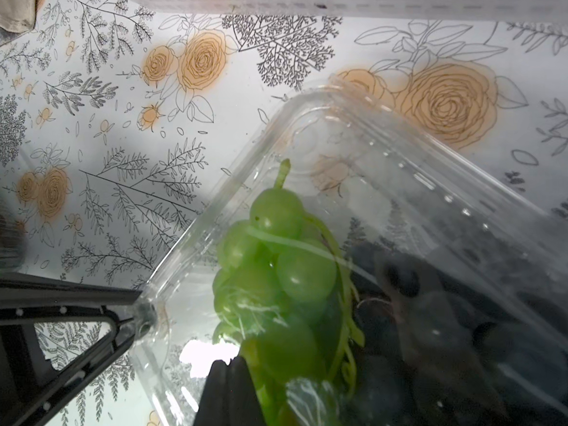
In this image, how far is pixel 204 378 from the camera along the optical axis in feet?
0.614

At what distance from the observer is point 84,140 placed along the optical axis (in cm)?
24.4

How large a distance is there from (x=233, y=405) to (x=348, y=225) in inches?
4.30

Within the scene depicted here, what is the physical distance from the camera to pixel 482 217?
0.154m

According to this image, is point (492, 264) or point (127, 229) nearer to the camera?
point (492, 264)

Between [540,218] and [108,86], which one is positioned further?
[108,86]

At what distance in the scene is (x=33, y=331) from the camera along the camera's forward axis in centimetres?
12.0

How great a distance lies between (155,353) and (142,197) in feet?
0.316

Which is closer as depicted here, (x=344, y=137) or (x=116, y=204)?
(x=344, y=137)

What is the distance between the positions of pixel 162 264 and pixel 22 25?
306 millimetres

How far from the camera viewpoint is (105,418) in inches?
8.14

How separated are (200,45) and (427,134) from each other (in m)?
0.151

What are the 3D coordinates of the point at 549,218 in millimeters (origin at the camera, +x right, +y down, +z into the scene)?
(99, 1, 147)

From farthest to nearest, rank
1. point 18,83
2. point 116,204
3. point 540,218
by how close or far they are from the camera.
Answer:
point 18,83 → point 116,204 → point 540,218

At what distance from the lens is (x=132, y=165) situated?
0.222 meters

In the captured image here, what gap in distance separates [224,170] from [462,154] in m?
0.119

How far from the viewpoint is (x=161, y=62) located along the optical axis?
22.4 centimetres

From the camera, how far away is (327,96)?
180 millimetres

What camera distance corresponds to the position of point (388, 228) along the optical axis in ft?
0.539

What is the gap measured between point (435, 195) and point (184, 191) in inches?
5.44

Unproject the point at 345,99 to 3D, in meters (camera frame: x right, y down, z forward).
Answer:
(0.031, -0.056, 0.177)

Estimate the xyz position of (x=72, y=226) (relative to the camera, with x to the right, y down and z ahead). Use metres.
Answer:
(-0.171, 0.011, 0.238)

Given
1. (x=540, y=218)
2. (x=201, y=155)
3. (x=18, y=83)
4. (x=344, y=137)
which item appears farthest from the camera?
(x=18, y=83)
